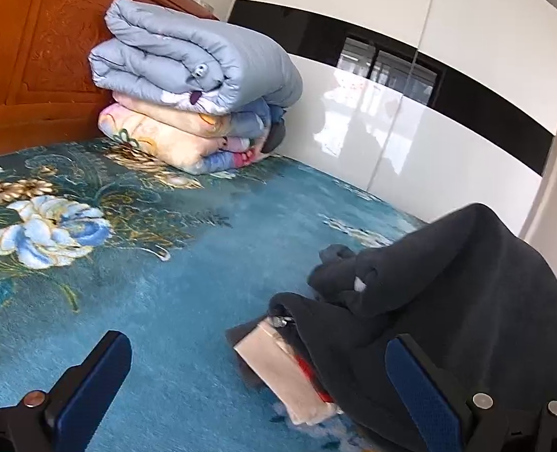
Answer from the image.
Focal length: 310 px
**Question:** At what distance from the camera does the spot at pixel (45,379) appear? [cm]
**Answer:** Approximately 16.9 cm

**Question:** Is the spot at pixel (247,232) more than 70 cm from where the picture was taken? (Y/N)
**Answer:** N

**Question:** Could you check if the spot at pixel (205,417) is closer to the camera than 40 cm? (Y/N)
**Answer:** Y

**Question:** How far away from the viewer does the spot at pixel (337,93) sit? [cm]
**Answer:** Approximately 149.8 cm

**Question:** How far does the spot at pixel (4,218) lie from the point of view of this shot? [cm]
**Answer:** Approximately 31.7 cm

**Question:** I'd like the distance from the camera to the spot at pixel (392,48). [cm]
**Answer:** Approximately 135.8 cm

